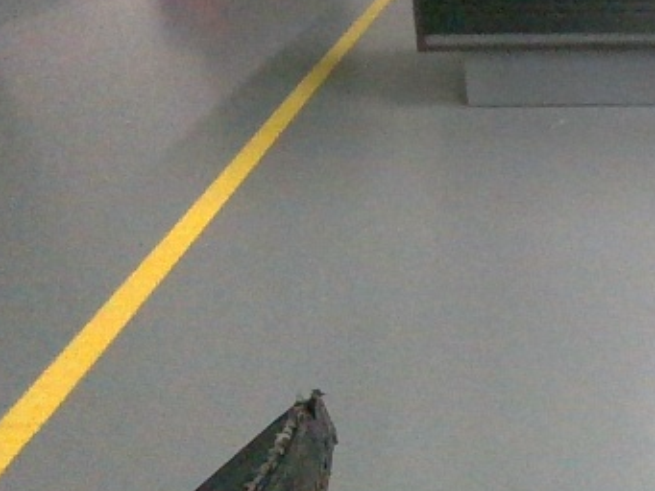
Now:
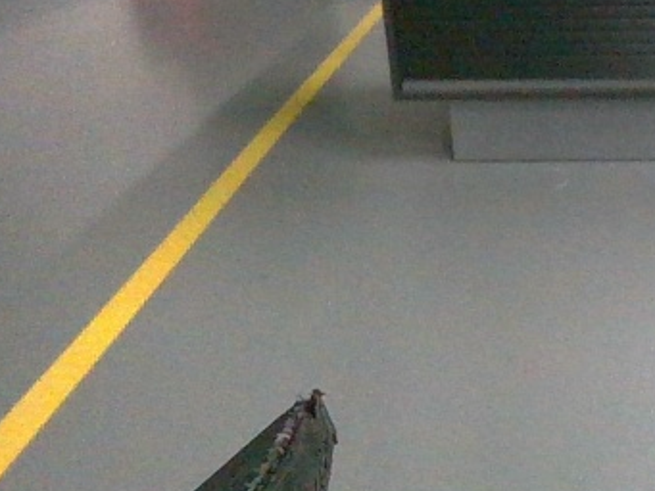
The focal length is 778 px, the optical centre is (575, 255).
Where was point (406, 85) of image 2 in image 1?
[428, 39]
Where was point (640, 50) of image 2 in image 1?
[626, 8]
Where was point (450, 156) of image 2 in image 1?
[465, 102]
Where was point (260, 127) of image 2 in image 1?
[296, 83]
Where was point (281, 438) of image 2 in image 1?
on the gripper
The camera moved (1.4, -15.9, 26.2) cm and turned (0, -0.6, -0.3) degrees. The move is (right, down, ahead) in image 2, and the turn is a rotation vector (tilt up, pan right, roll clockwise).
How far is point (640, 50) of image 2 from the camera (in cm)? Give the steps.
Same point in image 1: (626, 8)
Lens distortion: small
Without the rotation = (626, 8) rotated by (0, 0.6, 0.3) degrees = (635, 8)
Parallax in y = 8 − 50 = -42 px
Pixels from centre = 8 − 255 = -247 px
Depth = (focal length × move down − pixels from centre × move ahead) ÷ parallax = (778 × (-15.9) − (-247) × 26.2) ÷ (-42) = (-12370.2 − (-6471.4)) ÷ (-42) = -5898.8 ÷ (-42) = 140.4 cm
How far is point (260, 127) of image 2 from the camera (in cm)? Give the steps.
Same point in image 1: (296, 83)
Lens distortion: small
Without the rotation = (296, 83) rotated by (0, 0.6, 0.3) degrees = (306, 82)
Parallax in x = 306 − 260 = 46 px
Pixels from centre = 306 − 575 = -269 px
Depth = (focal length × move right − pixels from centre × move ahead) ÷ parallax = (778 × 1.4 − (-269) × 26.2) ÷ 46 = (1089.2 − (-7047.8)) ÷ 46 = 8137 ÷ 46 = 176.9 cm
